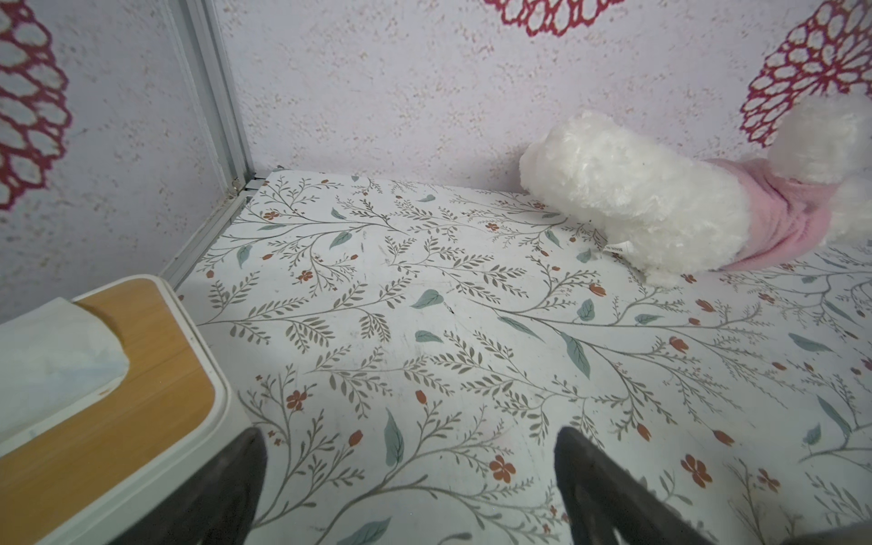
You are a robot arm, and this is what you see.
- Given the wrist camera frame, should the end effector be moved up or down to point directly at the white plush toy?
= up
- I need to center on the white plush toy. Shift left or right?
= right
- After going 9 centimetres forward, am I still short of the white plush toy? (Y/N)
= Y
